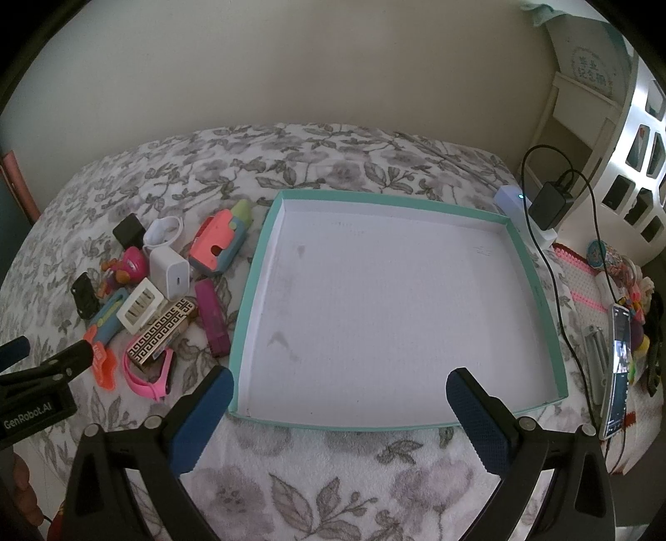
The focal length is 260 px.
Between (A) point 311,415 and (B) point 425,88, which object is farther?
(B) point 425,88

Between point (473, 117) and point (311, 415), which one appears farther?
point (473, 117)

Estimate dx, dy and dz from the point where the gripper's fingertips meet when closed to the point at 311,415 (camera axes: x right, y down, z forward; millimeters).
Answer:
(-20, 54, 45)

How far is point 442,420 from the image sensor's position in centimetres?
17.2

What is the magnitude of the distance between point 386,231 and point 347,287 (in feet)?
0.282

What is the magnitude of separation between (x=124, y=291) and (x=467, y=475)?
36.7cm

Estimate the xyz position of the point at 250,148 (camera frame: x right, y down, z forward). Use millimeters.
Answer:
(-152, -251, 375)

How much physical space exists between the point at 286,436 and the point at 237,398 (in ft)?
0.150

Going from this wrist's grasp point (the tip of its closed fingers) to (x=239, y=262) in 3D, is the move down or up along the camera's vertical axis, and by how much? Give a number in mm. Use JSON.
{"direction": "up", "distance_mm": 68}

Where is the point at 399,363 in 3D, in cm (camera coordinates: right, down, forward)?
(5.0, 5.7, 19.7)

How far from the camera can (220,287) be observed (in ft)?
0.757

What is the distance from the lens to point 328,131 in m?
0.414

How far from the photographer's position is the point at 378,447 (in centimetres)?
16.3

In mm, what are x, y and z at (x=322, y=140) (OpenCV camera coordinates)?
(-26, -267, 390)

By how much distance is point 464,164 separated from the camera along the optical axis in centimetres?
38.5

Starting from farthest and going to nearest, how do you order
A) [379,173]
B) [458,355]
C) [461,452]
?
1. [379,173]
2. [458,355]
3. [461,452]

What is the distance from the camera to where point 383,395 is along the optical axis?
0.602 feet

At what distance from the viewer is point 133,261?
0.206 meters

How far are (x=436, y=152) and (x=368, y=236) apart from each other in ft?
0.919

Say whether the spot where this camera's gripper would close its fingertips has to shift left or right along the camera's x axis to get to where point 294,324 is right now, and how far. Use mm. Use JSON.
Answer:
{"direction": "left", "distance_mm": 37}

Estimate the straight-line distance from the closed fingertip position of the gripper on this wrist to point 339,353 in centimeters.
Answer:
7.2

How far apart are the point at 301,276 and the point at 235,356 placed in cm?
9.8

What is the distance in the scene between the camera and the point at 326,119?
45.9 cm

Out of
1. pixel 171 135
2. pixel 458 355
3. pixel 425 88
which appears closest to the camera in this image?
pixel 458 355

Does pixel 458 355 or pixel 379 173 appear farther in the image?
pixel 379 173

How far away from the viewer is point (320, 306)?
22.2 centimetres

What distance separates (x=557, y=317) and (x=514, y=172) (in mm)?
458
